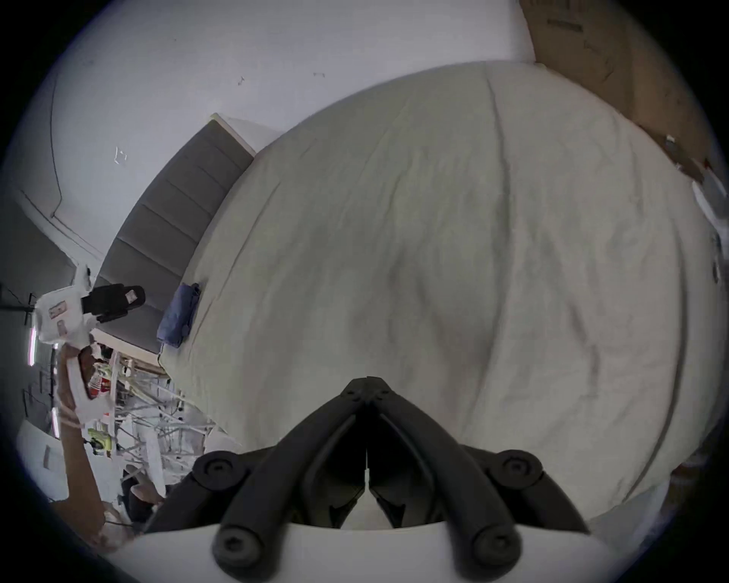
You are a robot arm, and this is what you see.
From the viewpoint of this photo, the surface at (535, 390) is 5 inches away.
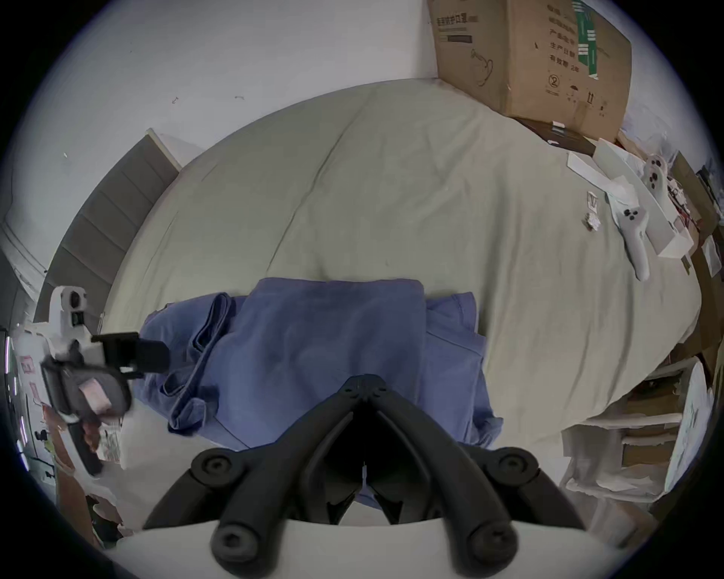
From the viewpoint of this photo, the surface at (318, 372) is 6 inches away.
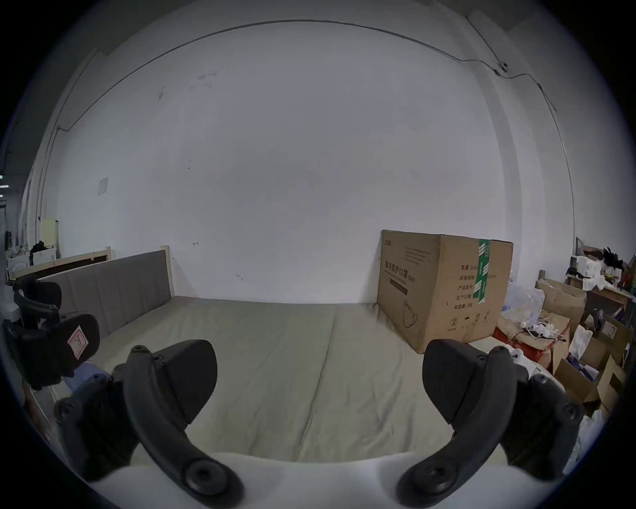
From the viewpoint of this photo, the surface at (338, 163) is 43 inches away.
